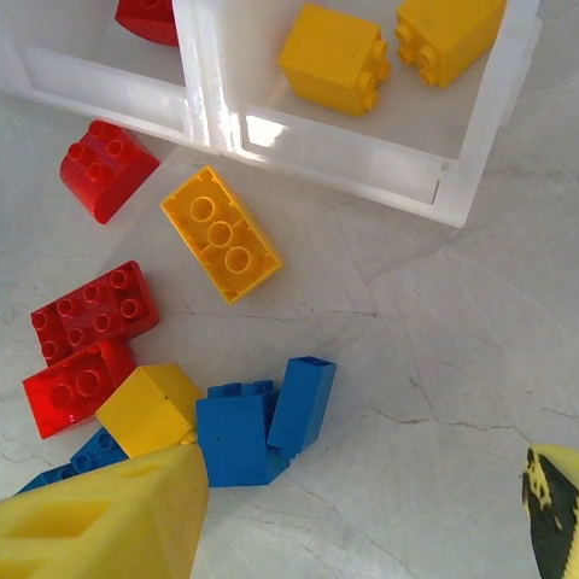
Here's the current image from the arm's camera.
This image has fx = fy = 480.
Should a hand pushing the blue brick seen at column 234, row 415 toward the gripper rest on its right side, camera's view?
no
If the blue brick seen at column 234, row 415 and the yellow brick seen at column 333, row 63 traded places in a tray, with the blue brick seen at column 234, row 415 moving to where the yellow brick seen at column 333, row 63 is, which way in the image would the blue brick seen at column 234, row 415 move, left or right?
right
